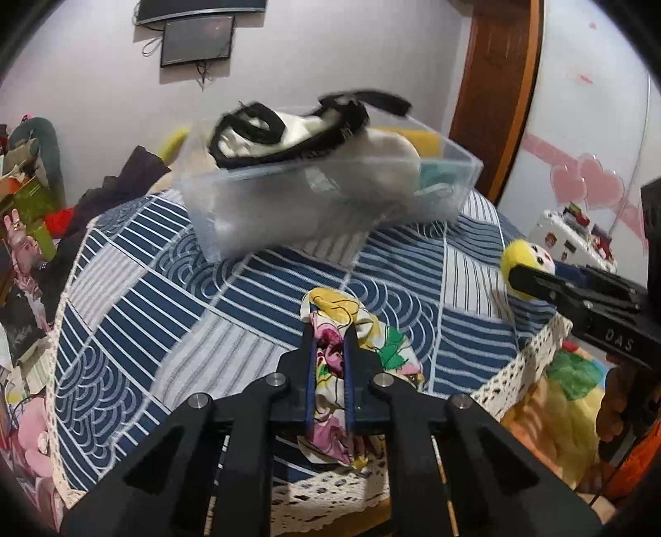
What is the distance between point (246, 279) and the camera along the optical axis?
6.78 inches

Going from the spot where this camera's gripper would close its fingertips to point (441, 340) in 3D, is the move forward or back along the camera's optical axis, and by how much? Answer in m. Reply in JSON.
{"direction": "forward", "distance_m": 0.022}

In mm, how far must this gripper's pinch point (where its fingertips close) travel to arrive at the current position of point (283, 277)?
64

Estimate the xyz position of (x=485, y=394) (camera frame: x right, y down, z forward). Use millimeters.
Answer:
(96, 79, 122)

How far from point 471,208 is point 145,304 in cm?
34.9

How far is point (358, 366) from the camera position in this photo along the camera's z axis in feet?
0.29

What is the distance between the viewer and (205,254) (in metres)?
0.17

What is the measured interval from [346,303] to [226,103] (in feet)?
5.02

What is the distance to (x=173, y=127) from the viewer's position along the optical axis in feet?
3.56

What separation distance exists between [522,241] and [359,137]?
0.481 ft

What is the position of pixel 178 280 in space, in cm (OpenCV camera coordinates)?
(-11.2, 1.0, 16.3)

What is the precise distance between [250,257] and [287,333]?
6.9cm

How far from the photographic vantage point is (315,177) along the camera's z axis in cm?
15.8

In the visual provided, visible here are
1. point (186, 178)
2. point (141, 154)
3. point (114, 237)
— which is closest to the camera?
point (186, 178)

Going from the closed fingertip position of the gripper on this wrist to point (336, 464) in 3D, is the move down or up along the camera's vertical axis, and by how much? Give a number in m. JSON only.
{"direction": "down", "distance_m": 0.059}

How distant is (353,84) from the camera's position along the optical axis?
139.1 cm

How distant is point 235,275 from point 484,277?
20.9cm

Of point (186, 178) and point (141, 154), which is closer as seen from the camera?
point (186, 178)

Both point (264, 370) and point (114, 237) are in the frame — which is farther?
point (114, 237)

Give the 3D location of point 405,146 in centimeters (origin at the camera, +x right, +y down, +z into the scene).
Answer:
(5.8, -9.3, 17.4)

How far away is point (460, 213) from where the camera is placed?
0.877 feet

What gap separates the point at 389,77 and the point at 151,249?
194.9cm

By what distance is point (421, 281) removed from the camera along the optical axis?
0.19 meters

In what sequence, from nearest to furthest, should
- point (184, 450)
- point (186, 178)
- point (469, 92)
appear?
point (184, 450) → point (186, 178) → point (469, 92)

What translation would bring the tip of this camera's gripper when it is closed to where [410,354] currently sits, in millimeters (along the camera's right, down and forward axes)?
(44, 13, -1)

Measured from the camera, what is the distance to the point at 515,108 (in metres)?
1.24
